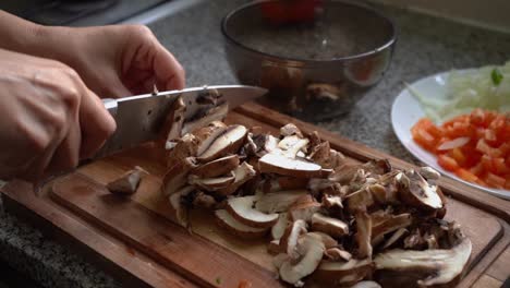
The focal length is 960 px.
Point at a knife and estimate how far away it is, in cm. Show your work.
Location: (156, 111)
Edges: (93, 157), (265, 90)
Apparent size = √((265 - 93)² + (157 - 90)²) = 185 px
Real size ≈ 18.5 cm
Depth = focal length · real size / apparent size = 960 · 18.5 / 185 = 96.0 cm
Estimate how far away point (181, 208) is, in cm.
90.8
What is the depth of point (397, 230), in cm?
84.6
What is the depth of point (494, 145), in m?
1.02
